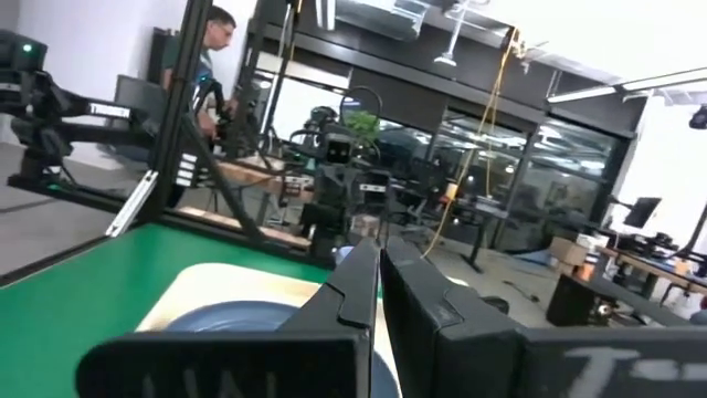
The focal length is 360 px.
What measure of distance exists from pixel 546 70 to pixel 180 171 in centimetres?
548.5

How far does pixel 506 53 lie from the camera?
4.843 metres

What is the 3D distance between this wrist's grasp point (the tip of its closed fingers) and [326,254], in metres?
0.669

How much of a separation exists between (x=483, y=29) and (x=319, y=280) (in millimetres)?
5093

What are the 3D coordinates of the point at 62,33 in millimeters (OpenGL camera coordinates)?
(-2913, 1652, -3566)

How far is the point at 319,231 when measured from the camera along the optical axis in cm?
76.1

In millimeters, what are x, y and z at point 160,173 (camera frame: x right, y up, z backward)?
(-388, 50, -724)

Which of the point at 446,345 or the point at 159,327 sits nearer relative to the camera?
the point at 446,345

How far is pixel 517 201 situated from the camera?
5.211m

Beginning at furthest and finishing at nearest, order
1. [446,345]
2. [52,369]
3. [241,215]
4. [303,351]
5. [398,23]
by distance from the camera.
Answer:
[398,23]
[241,215]
[52,369]
[446,345]
[303,351]

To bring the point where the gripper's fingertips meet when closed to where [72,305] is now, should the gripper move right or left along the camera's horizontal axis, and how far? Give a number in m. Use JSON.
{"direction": "left", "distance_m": 0.338}

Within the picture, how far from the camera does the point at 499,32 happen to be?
4.801 metres

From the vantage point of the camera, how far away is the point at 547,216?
17.170 feet

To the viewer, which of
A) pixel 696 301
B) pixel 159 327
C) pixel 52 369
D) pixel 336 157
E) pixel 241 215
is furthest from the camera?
pixel 696 301

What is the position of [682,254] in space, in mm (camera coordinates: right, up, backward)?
(3084, -532, -3298)

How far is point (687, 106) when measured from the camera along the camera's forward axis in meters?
4.459

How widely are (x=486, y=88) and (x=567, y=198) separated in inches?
79.40

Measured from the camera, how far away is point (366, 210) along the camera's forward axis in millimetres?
655

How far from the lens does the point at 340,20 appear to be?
15.329 ft

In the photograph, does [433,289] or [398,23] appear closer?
[433,289]

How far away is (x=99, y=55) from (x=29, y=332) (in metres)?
4.307

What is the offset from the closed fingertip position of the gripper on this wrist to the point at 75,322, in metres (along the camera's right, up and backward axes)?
(-0.314, -0.119, -0.280)

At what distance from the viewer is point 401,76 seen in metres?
4.824

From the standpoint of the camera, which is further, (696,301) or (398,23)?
(398,23)

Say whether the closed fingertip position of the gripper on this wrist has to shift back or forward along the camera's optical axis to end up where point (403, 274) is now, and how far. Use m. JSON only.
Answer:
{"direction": "back", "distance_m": 0.030}

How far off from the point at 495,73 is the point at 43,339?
17.827 ft

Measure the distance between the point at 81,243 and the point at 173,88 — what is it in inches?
13.00
